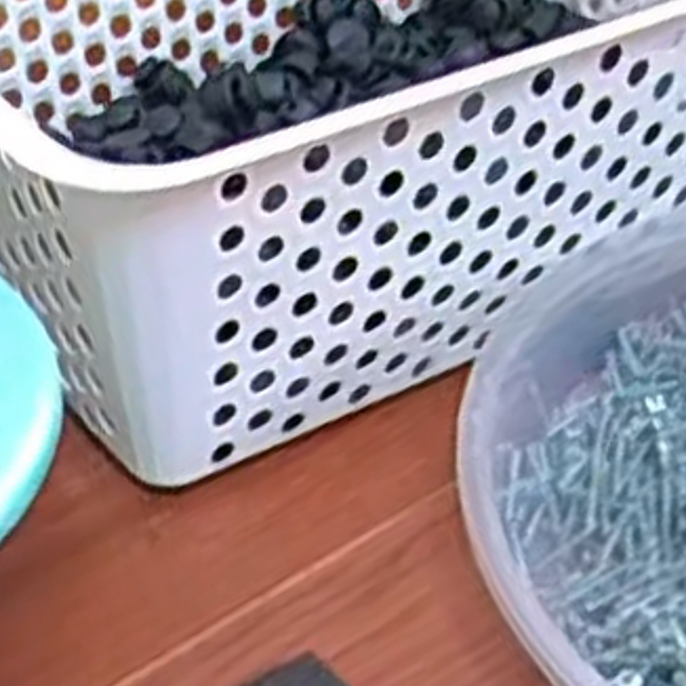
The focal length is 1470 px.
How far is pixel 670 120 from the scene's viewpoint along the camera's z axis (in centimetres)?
41.7

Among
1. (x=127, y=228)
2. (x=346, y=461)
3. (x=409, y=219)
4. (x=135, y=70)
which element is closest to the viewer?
(x=127, y=228)

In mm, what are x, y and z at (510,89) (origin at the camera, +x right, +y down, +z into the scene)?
(41, -63, 371)

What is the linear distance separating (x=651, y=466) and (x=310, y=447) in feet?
0.319

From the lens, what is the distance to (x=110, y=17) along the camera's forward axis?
1.691 ft

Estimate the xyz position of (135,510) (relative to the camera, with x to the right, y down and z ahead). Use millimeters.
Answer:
(-56, 45, 395)

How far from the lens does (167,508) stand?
1.304 feet

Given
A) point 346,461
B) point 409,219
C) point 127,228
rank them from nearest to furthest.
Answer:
point 127,228 < point 409,219 < point 346,461

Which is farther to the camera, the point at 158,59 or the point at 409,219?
the point at 158,59

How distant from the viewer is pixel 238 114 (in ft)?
1.589

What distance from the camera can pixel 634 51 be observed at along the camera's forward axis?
0.389 meters

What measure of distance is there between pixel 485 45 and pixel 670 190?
5.64 inches

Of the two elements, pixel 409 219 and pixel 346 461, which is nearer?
pixel 409 219

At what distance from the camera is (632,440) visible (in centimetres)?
39.4

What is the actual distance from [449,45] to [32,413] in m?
0.327

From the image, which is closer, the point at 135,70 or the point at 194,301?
the point at 194,301

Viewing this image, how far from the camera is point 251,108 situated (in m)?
0.489

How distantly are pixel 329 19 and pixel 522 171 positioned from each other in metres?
0.179

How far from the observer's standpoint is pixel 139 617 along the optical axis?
368 millimetres

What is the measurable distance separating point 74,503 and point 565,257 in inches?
6.10

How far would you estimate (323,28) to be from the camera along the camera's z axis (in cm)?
54.3

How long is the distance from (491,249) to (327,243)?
5.7 centimetres

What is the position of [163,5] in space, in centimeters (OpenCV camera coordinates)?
(-6.4, -12.0, 52.5)
